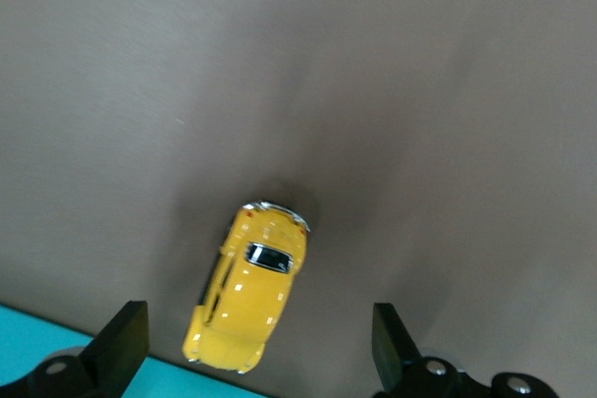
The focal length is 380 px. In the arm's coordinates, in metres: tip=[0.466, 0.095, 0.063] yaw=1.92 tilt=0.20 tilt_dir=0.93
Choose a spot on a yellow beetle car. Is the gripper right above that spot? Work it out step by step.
Yellow beetle car: pixel (234, 323)
Going straight down, the gripper lands at: (258, 267)
Gap right in the image ≈ -0.014 m
Gap up in the image ≈ -0.032 m
Image right, in the arm's axes = (cos(yaw), sin(yaw)) = (cos(1.92), sin(1.92)) = (-0.342, 0.940)
Image up, in the arm's axes = (-sin(yaw), cos(yaw)) = (-0.940, -0.342)
Move = gap right · image right + gap up · image up = -0.014 · (-0.342, 0.940) + (-0.032) · (-0.940, -0.342) = (0.035, -0.002) m
Target = tip + move = (0.466, 0.095) + (0.035, -0.002) = (0.501, 0.093) m
Distance to move = √(0.035² + (-0.002)²) = 0.035 m
Lined up (within 0.02 m)? 0.035 ≥ 0.02, so no
